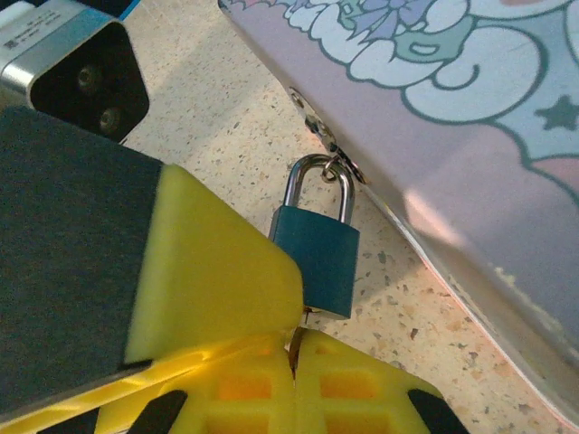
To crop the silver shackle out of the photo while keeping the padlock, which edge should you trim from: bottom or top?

top

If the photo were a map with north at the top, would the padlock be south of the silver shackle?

yes

